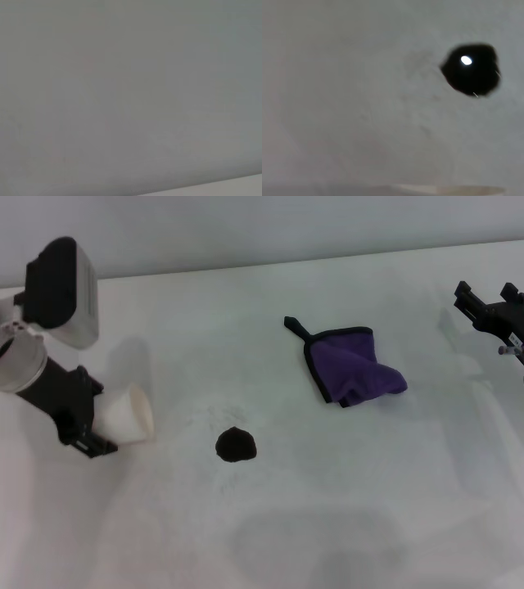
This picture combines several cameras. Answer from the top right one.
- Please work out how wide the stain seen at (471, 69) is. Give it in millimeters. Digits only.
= 46
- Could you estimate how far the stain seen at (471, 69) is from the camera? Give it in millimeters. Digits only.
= 244
